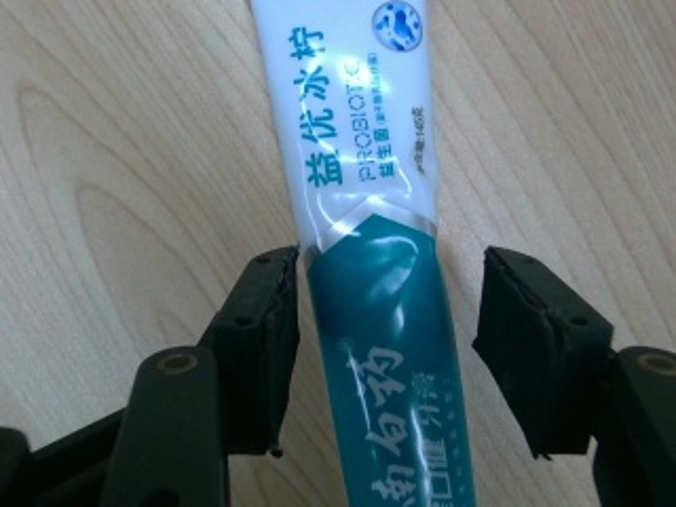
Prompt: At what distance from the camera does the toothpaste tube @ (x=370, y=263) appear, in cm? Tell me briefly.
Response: Roughly 10.6 cm from the viewpoint.

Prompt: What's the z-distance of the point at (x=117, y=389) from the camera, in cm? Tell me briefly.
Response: 12.8 cm.

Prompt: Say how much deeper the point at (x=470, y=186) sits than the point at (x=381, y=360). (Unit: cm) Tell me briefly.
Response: The point at (x=470, y=186) is 2.0 cm farther back.

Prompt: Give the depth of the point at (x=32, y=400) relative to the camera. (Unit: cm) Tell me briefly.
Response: It's about 12.7 cm away.

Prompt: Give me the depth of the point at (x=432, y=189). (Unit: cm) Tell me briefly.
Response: Looks like 10.5 cm.

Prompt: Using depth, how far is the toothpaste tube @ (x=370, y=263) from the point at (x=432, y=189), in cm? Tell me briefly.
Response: It's about 2.2 cm.

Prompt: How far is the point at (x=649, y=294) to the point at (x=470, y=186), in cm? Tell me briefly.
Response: Straight line: 6.1 cm.

